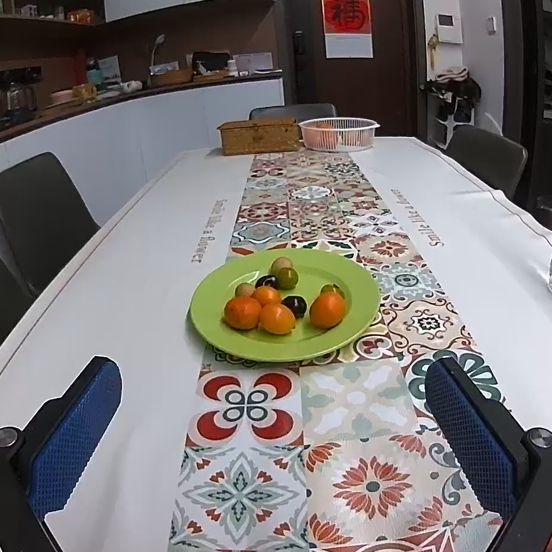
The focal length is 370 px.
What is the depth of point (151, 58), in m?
2.069
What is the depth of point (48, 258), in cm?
99.7
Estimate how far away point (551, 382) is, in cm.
27.7
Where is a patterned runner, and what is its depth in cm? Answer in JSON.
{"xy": [338, 448], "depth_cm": 26.4}
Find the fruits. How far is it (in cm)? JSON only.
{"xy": [278, 306], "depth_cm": 38.6}
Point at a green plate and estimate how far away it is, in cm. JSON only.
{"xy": [353, 334], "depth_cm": 35.8}
